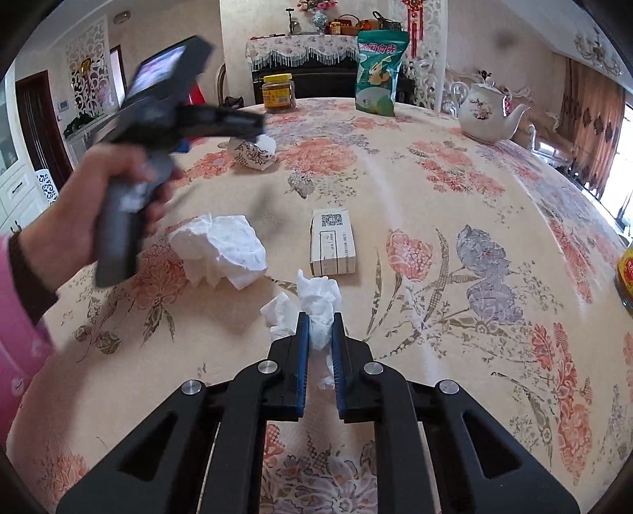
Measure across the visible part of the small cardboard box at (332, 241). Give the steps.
Actual size ≈ 3.2 cm
Opposite edges: (310, 242), (354, 241)
Size in pixels = sqrt((354 - 310)^2 + (242 - 241)^2) = 44 px
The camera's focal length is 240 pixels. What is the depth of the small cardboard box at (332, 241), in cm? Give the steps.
Depth = focal length * actual size / size in pixels = 240 * 3.2 / 44 = 17.5 cm
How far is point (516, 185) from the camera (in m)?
0.290
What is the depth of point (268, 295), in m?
0.166
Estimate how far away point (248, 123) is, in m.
0.186
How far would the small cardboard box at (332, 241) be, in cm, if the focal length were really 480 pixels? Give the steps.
Depth = focal length * actual size / size in pixels = 480 * 3.2 / 44 = 34.9 cm
